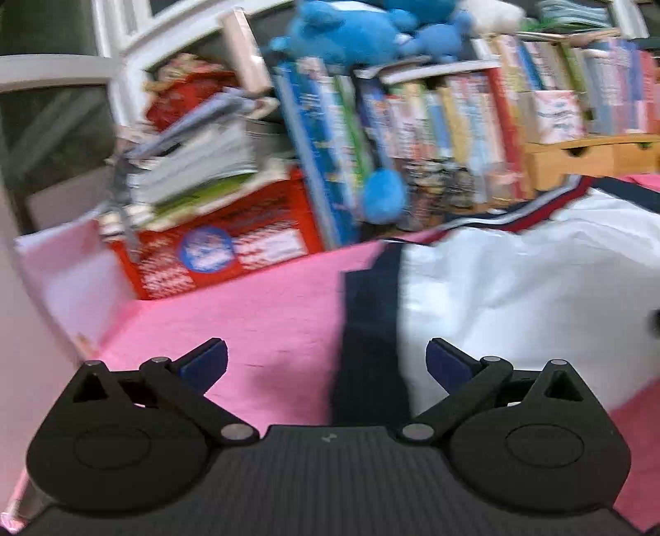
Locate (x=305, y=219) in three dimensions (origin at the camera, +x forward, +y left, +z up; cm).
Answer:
(43.1, 3.4, 6.9)

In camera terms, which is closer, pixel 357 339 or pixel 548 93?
pixel 357 339

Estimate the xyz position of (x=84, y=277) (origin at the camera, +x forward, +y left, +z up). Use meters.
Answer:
(0.382, 0.394, -0.014)

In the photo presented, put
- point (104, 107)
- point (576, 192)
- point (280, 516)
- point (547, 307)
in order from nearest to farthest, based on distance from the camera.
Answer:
point (280, 516) < point (547, 307) < point (576, 192) < point (104, 107)

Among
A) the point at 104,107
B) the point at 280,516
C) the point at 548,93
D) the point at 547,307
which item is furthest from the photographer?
the point at 104,107

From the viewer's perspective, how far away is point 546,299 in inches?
7.79

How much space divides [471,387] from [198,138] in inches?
16.08

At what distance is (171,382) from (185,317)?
35.5 cm

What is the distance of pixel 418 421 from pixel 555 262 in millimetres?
254

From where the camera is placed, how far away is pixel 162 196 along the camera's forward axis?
371 millimetres

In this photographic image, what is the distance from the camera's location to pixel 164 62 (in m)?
0.505

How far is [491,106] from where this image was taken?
39.8cm

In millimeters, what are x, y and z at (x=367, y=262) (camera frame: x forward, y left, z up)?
(386, -47, 9)

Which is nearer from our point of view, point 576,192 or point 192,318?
point 576,192

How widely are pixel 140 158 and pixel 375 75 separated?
1.235 ft

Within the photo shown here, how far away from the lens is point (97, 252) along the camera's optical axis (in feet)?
1.374

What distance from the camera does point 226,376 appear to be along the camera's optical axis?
0.851 feet

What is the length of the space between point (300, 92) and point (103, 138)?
0.458 meters

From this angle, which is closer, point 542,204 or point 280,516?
point 280,516

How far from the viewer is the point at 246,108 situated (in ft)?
1.176

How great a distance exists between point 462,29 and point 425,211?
0.320m

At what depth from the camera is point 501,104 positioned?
1.252 feet

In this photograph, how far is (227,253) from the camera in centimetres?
45.6
